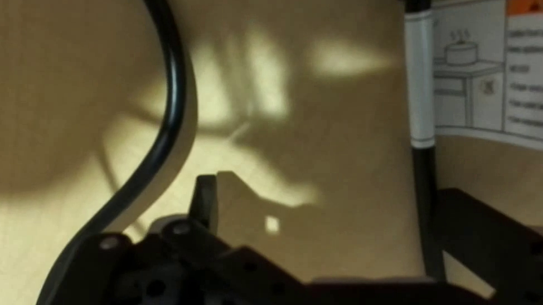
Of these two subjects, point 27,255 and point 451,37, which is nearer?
point 451,37

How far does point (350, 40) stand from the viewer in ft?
0.477

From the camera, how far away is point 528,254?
0.354ft

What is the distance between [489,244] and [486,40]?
64 millimetres

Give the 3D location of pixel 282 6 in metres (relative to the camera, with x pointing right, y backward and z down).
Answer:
(0.004, -0.145, -0.052)

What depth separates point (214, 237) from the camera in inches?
4.42

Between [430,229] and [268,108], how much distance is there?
0.079 meters

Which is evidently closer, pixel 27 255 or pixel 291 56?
pixel 291 56

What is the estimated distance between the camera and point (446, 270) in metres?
0.172

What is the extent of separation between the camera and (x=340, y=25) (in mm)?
144

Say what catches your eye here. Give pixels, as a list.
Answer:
- black power cord (176, 87)

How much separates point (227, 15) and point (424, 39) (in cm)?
6.9

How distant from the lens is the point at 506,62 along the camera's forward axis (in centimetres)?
12.9

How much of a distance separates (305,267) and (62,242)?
5.00 inches

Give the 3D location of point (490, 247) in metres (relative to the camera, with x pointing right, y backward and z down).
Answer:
(0.067, -0.130, 0.030)

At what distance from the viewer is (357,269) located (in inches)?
7.14

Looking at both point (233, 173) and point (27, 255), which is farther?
point (27, 255)

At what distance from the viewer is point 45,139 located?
0.185m
